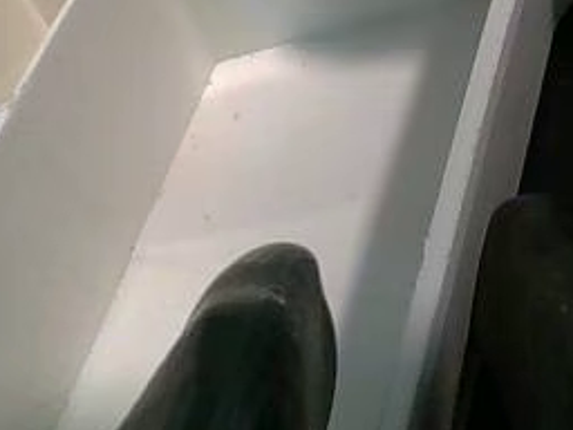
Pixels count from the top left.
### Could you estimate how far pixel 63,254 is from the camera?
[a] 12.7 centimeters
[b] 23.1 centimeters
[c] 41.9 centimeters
[a] 12.7 centimeters

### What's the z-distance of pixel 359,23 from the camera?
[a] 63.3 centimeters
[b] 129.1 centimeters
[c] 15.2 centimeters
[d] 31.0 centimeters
[c] 15.2 centimeters

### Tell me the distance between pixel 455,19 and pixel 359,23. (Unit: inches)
0.7 inches

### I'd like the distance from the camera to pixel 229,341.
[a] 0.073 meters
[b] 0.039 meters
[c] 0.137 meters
[a] 0.073 meters

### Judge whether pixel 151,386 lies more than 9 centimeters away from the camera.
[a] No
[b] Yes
[a] No

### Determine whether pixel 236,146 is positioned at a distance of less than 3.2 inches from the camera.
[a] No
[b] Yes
[a] No

